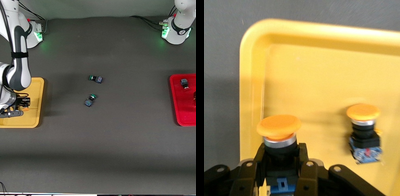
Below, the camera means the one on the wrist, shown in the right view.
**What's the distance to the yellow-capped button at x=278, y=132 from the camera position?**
About 13.0 centimeters.

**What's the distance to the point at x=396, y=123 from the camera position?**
About 23.7 centimeters.

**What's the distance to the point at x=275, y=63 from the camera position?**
About 20.9 centimeters.

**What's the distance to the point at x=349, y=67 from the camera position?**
About 21.3 centimeters.

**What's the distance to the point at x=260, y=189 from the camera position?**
About 15.4 centimeters.

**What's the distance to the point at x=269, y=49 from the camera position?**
About 20.2 centimeters.

